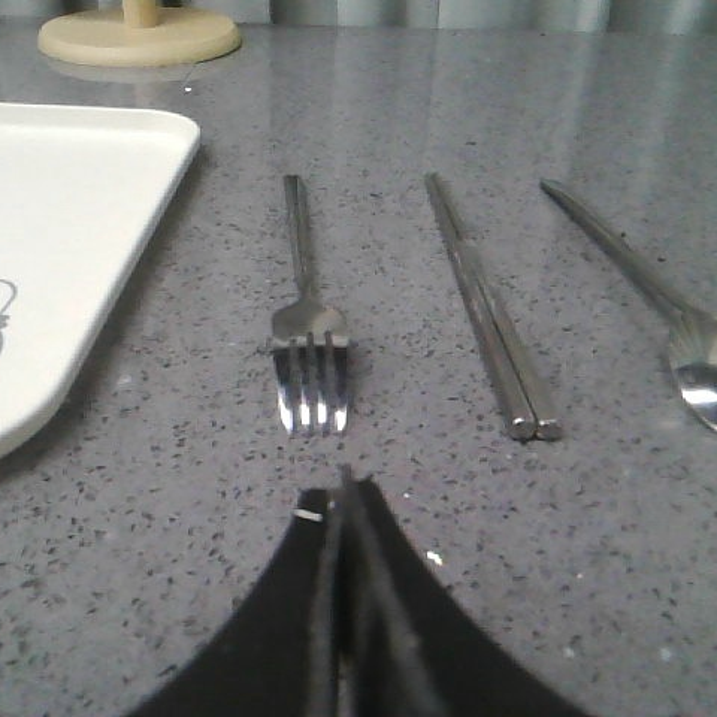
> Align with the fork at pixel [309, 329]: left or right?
left
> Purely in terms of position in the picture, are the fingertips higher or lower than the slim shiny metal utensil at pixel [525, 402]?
lower
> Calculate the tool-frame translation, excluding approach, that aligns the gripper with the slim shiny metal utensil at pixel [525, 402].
0.053 meters right, 0.021 meters down
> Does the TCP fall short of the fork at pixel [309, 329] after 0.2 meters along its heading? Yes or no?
no
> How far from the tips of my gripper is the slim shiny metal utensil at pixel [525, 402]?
approximately 0.112 meters
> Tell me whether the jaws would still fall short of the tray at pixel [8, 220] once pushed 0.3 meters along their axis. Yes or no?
no
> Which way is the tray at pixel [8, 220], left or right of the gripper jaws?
left
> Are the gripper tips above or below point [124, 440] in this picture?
below
